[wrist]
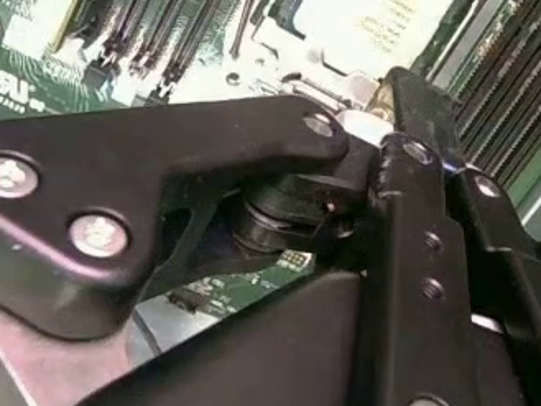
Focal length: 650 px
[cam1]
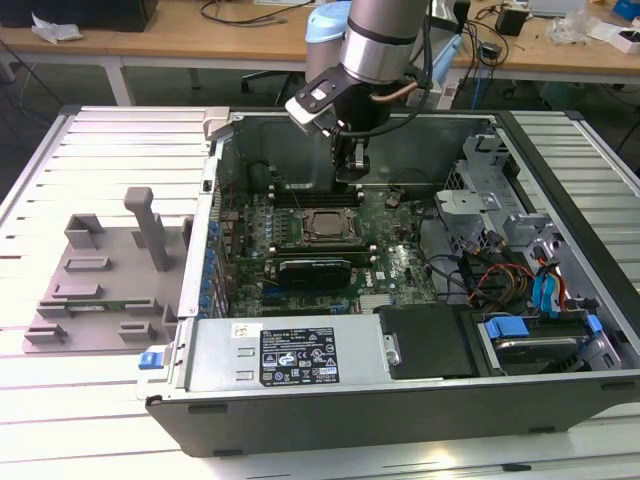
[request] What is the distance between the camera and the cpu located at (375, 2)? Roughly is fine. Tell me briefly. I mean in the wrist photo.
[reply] The depth is 8 inches.
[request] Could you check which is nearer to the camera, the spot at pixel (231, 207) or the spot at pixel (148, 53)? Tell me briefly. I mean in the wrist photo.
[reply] I'd say the spot at pixel (231, 207).
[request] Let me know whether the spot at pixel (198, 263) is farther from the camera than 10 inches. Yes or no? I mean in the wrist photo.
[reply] no
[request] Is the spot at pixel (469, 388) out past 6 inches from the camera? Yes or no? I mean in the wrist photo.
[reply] no
